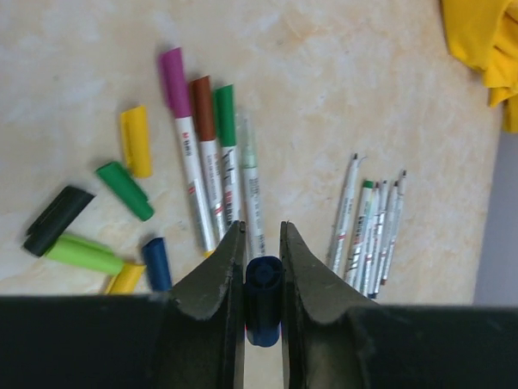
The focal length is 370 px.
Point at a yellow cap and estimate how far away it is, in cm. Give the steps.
Pixel: (135, 126)
Opposite edges: (133, 108), (138, 177)
Apparent size = √((138 − 133)² + (177 − 108)²) = 69 px
True size ≈ 4.0 cm
Depth = focal length × true size ÷ apparent size = 370 × 4.0 ÷ 69 = 21.4 cm
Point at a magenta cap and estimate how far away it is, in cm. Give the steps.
Pixel: (170, 58)
Opposite edges: (169, 51), (180, 117)
Apparent size = √((180 − 169)² + (117 − 51)²) = 67 px
True size ≈ 3.9 cm
Depth = focal length × true size ÷ apparent size = 370 × 3.9 ÷ 67 = 21.5 cm
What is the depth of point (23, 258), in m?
0.191
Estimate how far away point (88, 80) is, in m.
0.202
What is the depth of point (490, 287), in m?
0.709
